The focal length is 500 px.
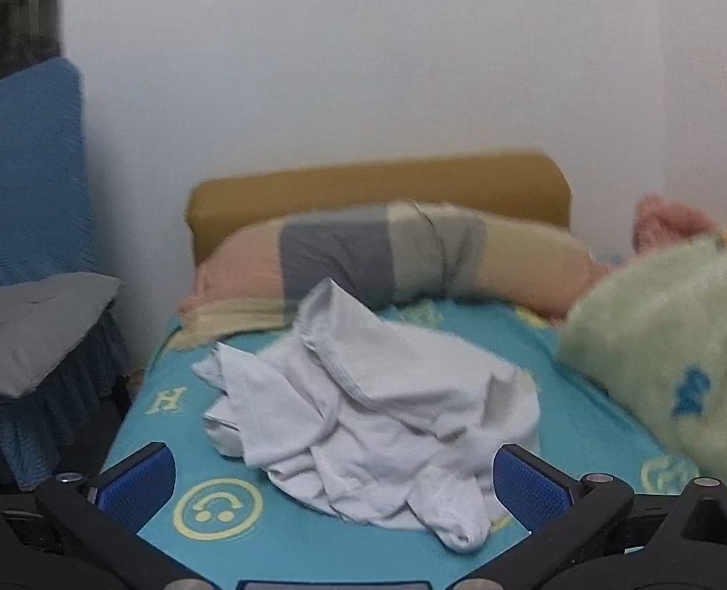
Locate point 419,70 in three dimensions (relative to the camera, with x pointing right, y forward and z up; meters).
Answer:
(0.132, 1.038, 0.511)

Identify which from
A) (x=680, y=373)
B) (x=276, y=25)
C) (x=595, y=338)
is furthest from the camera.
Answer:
(x=276, y=25)

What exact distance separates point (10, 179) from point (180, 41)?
0.494 m

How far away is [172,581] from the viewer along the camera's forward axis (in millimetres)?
58

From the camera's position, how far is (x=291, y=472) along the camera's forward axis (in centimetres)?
37.0

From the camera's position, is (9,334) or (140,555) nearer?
(140,555)

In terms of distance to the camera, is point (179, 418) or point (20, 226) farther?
point (20, 226)

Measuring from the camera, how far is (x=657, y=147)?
1114 millimetres

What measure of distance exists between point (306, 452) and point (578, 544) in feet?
1.098

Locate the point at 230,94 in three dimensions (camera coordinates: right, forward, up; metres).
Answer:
(-0.293, 1.029, 0.460)

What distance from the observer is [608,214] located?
3.821ft

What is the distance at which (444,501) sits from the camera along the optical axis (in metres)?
0.318

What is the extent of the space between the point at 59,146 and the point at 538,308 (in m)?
0.942

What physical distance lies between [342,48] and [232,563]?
1.031m

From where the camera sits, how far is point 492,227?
2.477 feet

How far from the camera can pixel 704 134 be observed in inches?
37.14

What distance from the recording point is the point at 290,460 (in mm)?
376
